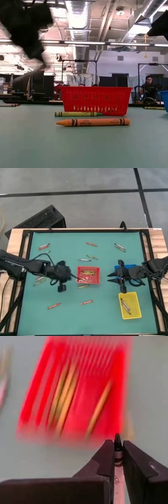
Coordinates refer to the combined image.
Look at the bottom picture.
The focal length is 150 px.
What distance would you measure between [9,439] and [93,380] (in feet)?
0.554

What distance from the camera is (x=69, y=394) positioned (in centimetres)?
26.3

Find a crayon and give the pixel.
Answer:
(116, 475)

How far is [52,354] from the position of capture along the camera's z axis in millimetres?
236

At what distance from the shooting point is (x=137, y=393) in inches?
10.74

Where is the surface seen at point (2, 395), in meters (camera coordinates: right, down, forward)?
(-0.133, -0.040, 0.269)

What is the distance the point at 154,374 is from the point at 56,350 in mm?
190

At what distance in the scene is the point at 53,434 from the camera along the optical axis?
0.804 feet

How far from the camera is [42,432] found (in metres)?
0.249

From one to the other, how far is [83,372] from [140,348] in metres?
0.157

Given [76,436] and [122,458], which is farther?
[76,436]

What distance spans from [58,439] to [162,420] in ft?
0.572

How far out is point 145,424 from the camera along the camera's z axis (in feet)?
0.797

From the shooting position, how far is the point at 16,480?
3.8cm

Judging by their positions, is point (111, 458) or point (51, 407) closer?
point (111, 458)

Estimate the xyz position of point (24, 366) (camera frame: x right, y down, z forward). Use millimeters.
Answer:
(-106, -97, 291)

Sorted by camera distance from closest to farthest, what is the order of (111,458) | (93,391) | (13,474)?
(111,458) → (13,474) → (93,391)

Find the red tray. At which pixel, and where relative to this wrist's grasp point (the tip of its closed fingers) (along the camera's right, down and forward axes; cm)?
[76,387], offset (-3.8, -7.7, 16.1)

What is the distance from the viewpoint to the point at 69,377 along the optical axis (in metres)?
0.263
